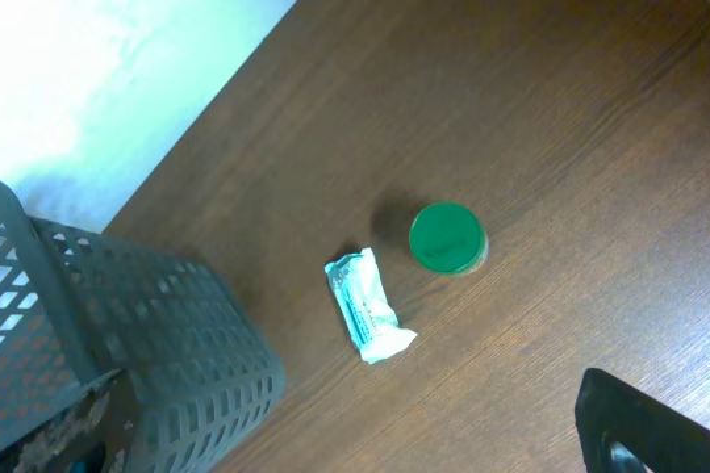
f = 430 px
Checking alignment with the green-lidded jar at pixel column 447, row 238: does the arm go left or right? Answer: right
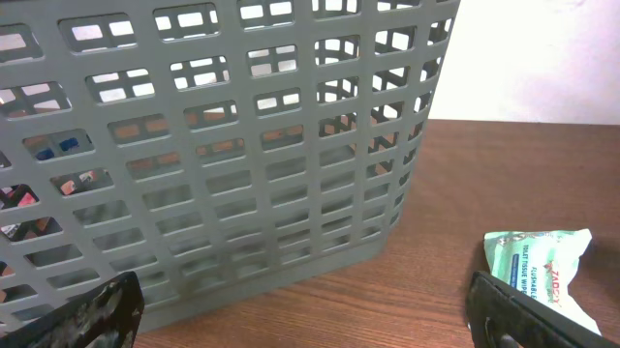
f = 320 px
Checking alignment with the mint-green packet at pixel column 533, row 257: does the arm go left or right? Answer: right
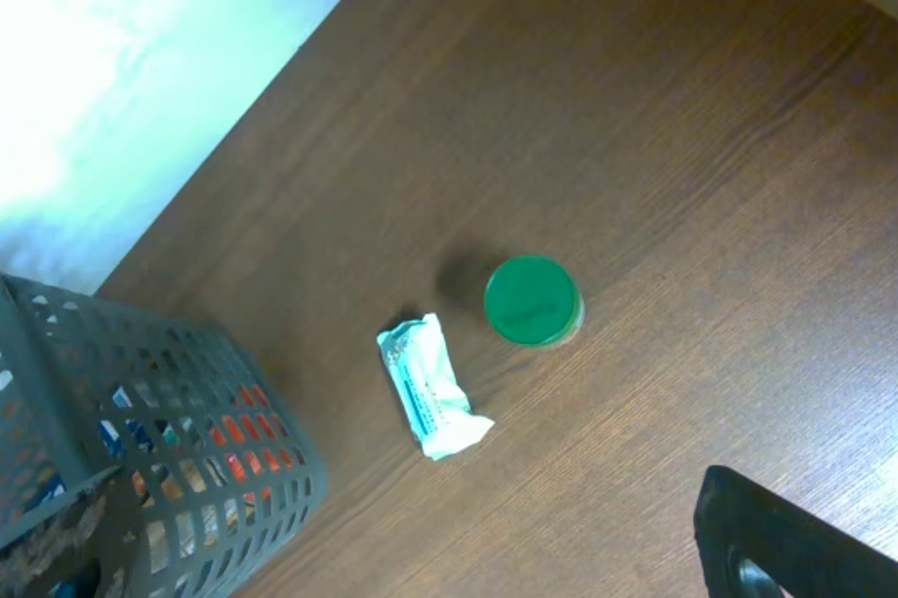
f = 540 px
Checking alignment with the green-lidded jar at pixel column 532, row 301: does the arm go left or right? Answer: right
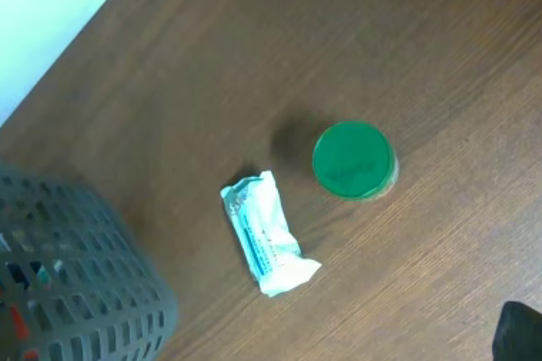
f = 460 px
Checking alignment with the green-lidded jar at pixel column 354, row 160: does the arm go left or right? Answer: right
